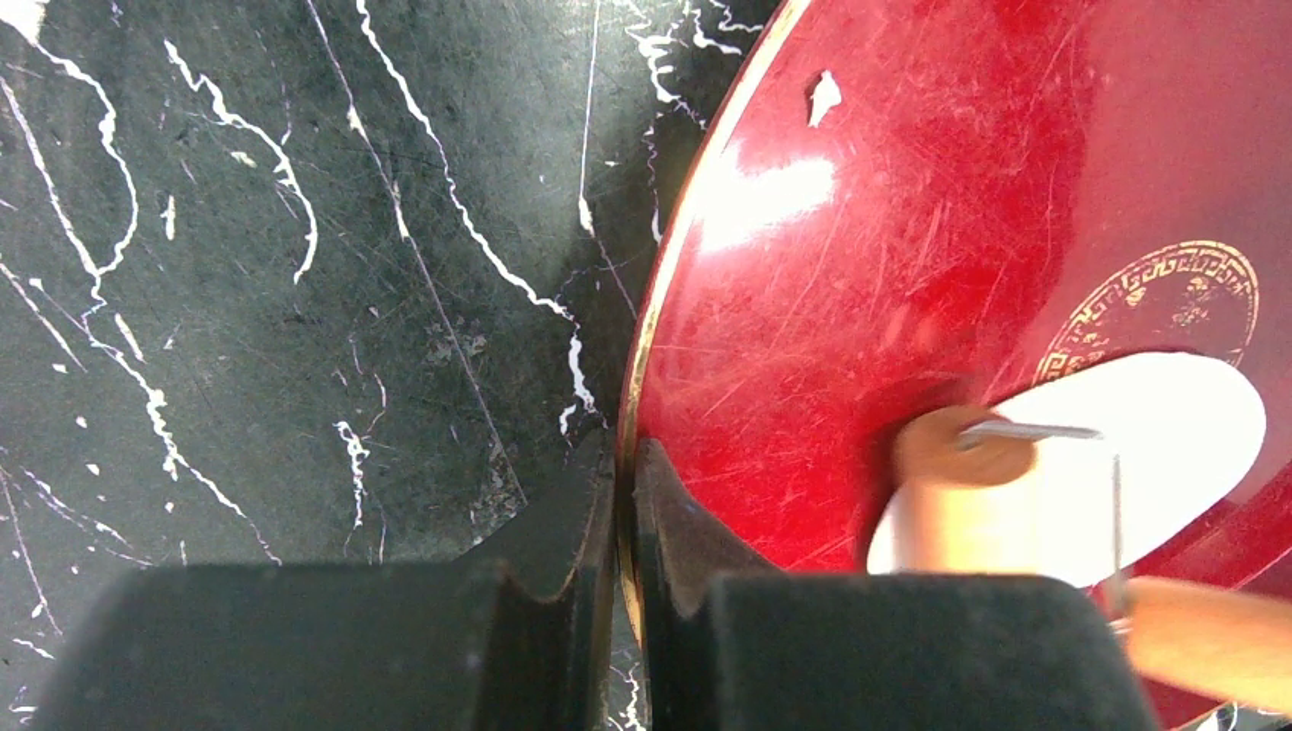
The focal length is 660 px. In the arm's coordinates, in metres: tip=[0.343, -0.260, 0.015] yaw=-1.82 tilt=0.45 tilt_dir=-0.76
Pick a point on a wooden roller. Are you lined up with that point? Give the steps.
Wooden roller: pixel (1208, 640)
Where the gripper would land: (622, 447)
Gap right in the image ~ 0.129 m
Gap up in the image ~ -0.041 m
Image right, in the arm's axes = (cos(yaw), sin(yaw)) = (cos(-1.82), sin(-1.82)) = (-0.247, -0.969)
Image up, in the arm's axes = (-sin(yaw), cos(yaw)) = (0.969, -0.247)
Move = gap right * image right + gap up * image up = 0.129 * (-0.247, -0.969) + (-0.041) * (0.969, -0.247) = (-0.072, -0.115) m
New position = tip + move = (0.343, -0.260) + (-0.072, -0.115) = (0.271, -0.375) m
Distance to move = sqrt((-0.072)**2 + (-0.115)**2) = 0.136 m
Lined up (within 0.02 m)? 0.136 >= 0.02, so no
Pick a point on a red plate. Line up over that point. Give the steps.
Red plate: pixel (1020, 220)
Where the gripper would land: (622, 447)
Gap right in the image ~ 0.090 m
Gap up in the image ~ 0.048 m
Image right, in the arm's axes = (cos(yaw), sin(yaw)) = (cos(-1.82), sin(-1.82)) = (-0.247, -0.969)
Image up, in the arm's axes = (-sin(yaw), cos(yaw)) = (0.969, -0.247)
Move = gap right * image right + gap up * image up = 0.090 * (-0.247, -0.969) + 0.048 * (0.969, -0.247) = (0.024, -0.099) m
New position = tip + move = (0.343, -0.260) + (0.024, -0.099) = (0.367, -0.359) m
Distance to move = sqrt(0.024**2 + (-0.099)**2) = 0.102 m
Lined up before the move (within 0.02 m)? 0.102 >= 0.02, so no
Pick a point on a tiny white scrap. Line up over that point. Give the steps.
Tiny white scrap: pixel (828, 98)
Where the gripper would land: (622, 447)
Gap right in the image ~ 0.039 m
Gap up in the image ~ 0.074 m
Image right, in the arm's axes = (cos(yaw), sin(yaw)) = (cos(-1.82), sin(-1.82)) = (-0.247, -0.969)
Image up, in the arm's axes = (-sin(yaw), cos(yaw)) = (0.969, -0.247)
Move = gap right * image right + gap up * image up = 0.039 * (-0.247, -0.969) + 0.074 * (0.969, -0.247) = (0.062, -0.056) m
New position = tip + move = (0.343, -0.260) + (0.062, -0.056) = (0.405, -0.316) m
Distance to move = sqrt(0.062**2 + (-0.056)**2) = 0.084 m
Lined up before the move (within 0.02 m)? 0.084 >= 0.02, so no
